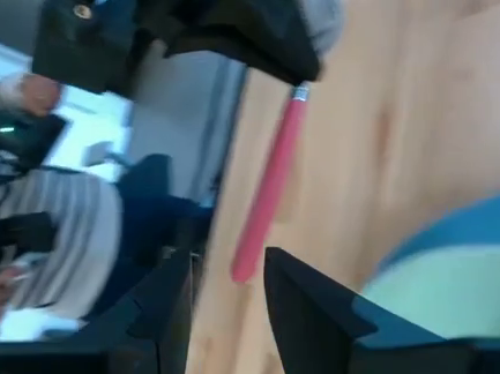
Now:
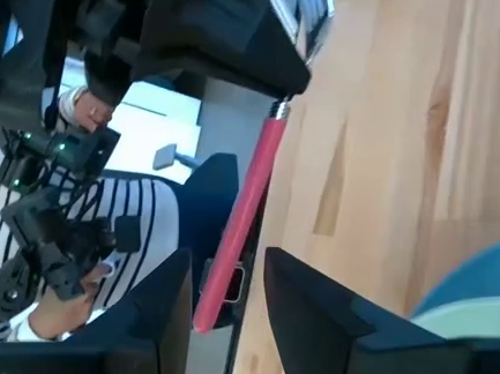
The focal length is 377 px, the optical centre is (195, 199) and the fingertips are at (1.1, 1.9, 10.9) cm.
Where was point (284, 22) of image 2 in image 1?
[311, 18]
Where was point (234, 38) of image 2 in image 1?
[275, 25]
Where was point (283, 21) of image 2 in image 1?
[310, 17]
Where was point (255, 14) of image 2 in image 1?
[289, 8]
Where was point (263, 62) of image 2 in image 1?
[290, 50]
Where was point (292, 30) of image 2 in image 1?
[318, 25]
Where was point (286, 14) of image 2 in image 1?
[316, 10]
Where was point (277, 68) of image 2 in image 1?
[300, 57]
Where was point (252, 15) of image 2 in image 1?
[286, 9]
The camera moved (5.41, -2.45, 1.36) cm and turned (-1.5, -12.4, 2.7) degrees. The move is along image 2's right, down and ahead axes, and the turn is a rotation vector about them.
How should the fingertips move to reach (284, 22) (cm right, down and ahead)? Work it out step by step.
Same point in image 1: (311, 18)
Lens distortion: small
With the camera's turn undone = (311, 18) rotated by (1.5, 12.4, -2.7) degrees = (400, -20)
Disparity in x = 400 - 284 = 116 px
Pixels from centre = 400 - 195 = 205 px
Depth = (focal length * move right - pixels from centre * move ahead) / disparity = (377 * 5.41 - 205 * 1.36) / 116 = (2039.57 - 278.8) / 116 = 1760.77 / 116 = 15.2 cm
Right of the camera = (x - centre x) * depth / focal length = (284 - 195) * 15.2 / 377 = 3.6 cm
Down from the camera = (y - centre y) * depth / focal length = (22 - 199) * 15.2 / 377 = -7.1 cm
Offset = (right, down, depth) - fingertips = (3.6, -7.1, 15.2) - (1.1, 1.9, 10.9) = (2.5, -9.0, 4.3) cm
Would the fingertips close on that exact spot? no
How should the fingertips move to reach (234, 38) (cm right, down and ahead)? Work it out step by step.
Same point in image 1: (275, 25)
Lens distortion: small
With the camera's turn undone = (275, 25) rotated by (1.5, 12.4, -2.7) degrees = (358, -6)
Disparity in x = 358 - 234 = 124 px
Pixels from centre = 358 - 195 = 163 px
Depth = (focal length * move right - pixels from centre * move ahead) / disparity = (377 * 5.41 - 163 * 1.36) / 124 = (2039.57 - 221.68) / 124 = 1817.89 / 124 = 14.7 cm
Right of the camera = (x - centre x) * depth / focal length = (234 - 195) * 14.7 / 377 = 1.5 cm
Down from the camera = (y - centre y) * depth / focal length = (38 - 199) * 14.7 / 377 = -6.3 cm
Offset = (right, down, depth) - fingertips = (1.5, -6.3, 14.7) - (1.1, 1.9, 10.9) = (0.4, -8.2, 3.8) cm
Would the fingertips close on that exact spot? no
